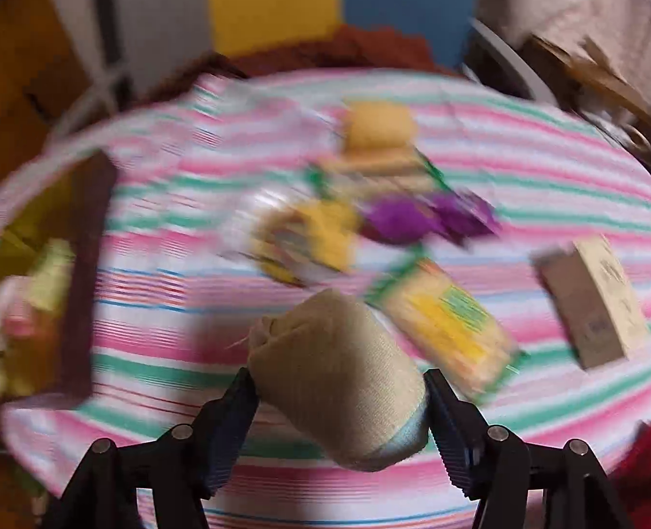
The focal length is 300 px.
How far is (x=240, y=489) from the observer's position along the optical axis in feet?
0.492

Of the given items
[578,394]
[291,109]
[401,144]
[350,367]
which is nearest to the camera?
[350,367]

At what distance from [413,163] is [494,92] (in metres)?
0.228

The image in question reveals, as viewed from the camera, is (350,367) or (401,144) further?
(401,144)

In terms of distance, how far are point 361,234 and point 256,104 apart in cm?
22.6

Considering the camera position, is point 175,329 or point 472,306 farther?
point 175,329

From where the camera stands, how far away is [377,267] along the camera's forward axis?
0.723ft

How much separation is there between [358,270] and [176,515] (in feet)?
0.641

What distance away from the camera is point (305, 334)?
103 millimetres

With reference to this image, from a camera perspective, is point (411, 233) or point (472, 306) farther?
point (411, 233)

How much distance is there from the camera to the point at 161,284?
222mm

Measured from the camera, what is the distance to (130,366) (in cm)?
19.0

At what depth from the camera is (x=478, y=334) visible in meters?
0.170

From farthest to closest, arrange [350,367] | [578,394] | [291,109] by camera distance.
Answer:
[291,109] > [578,394] > [350,367]

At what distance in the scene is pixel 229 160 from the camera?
0.288 meters

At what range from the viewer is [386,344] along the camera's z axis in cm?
9.8

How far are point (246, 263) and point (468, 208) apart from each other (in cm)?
17.3

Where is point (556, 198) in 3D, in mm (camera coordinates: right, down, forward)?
(247, -79, 246)

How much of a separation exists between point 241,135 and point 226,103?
0.085m

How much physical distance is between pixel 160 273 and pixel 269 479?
0.183m

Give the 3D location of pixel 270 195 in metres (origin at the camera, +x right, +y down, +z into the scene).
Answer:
(-0.042, -0.052, 0.220)

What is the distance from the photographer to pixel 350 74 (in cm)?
34.4

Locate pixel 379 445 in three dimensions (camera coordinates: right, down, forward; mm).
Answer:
(17, 57, 80)
